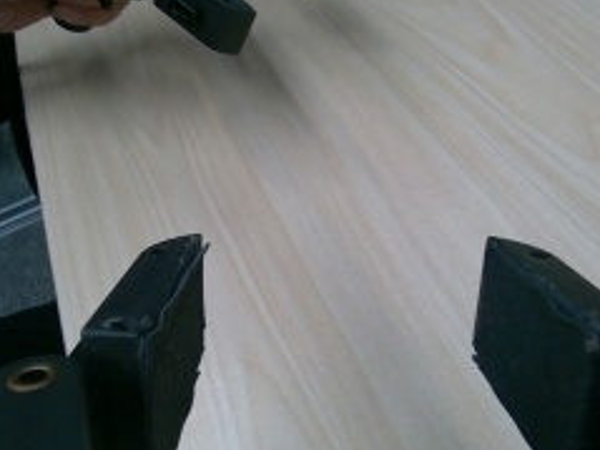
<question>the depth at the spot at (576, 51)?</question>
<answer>27.0 centimetres</answer>
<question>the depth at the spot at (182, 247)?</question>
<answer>9.5 centimetres</answer>
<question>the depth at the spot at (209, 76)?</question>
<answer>31.7 centimetres</answer>
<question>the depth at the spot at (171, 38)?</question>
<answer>34.8 centimetres</answer>
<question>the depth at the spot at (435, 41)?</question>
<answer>29.6 centimetres</answer>
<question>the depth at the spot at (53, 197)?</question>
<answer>28.2 centimetres</answer>
